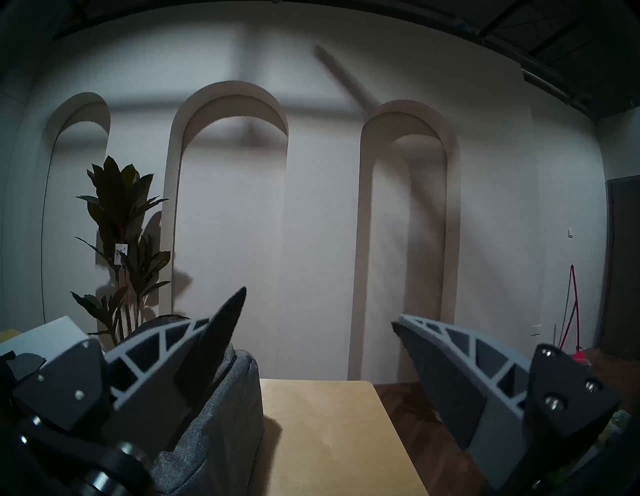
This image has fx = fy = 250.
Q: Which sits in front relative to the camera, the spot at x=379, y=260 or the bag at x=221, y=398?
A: the bag at x=221, y=398
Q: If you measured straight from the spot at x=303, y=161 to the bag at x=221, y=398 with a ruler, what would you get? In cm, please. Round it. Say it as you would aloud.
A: one hundred fifty-four centimetres
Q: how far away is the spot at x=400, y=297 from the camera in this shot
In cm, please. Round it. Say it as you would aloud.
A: one hundred eighty-six centimetres
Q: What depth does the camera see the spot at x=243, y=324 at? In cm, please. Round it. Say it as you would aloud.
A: one hundred seventy-five centimetres
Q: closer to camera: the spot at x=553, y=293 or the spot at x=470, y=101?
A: the spot at x=470, y=101
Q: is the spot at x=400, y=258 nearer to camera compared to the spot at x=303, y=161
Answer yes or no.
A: no
